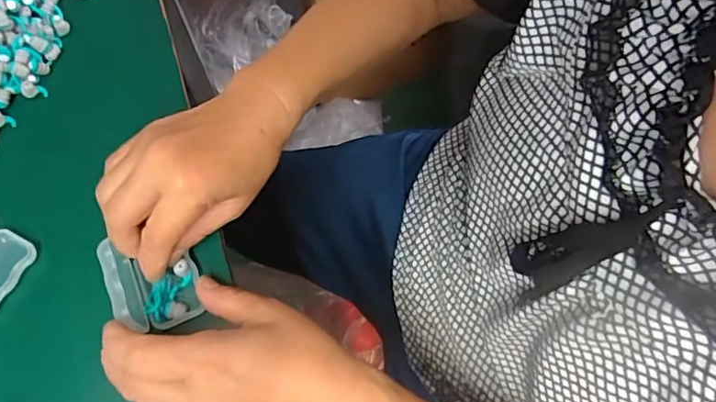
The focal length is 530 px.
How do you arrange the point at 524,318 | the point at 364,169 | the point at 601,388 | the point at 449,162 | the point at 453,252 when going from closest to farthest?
the point at 601,388, the point at 524,318, the point at 453,252, the point at 449,162, the point at 364,169

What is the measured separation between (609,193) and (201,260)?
23.1 cm

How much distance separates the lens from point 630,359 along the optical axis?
26.1 centimetres

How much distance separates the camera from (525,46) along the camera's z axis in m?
0.299

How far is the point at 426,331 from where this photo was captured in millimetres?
409

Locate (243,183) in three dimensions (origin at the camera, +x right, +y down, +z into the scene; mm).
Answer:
(-67, -11, 302)

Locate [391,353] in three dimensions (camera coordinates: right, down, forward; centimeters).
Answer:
(2.8, 13.8, 48.9)

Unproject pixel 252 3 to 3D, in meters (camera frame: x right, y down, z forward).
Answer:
(-0.189, -0.353, 0.915)

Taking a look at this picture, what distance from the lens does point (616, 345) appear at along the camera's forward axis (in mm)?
264

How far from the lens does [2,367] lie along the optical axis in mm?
312

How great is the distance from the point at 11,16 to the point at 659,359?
486 millimetres

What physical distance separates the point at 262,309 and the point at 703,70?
22.3 centimetres

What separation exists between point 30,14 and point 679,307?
0.483 meters

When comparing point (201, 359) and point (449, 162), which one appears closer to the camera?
point (201, 359)

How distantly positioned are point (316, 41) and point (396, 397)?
0.217 meters

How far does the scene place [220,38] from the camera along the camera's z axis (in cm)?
89.7

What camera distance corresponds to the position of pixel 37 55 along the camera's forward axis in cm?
39.0

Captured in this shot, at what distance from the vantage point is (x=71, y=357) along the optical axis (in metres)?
0.337

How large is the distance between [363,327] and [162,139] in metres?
0.342

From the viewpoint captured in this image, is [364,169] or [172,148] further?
[364,169]

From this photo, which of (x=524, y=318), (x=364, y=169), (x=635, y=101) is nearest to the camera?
(x=635, y=101)

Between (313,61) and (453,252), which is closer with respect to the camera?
(313,61)

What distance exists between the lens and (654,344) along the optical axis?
0.247 metres
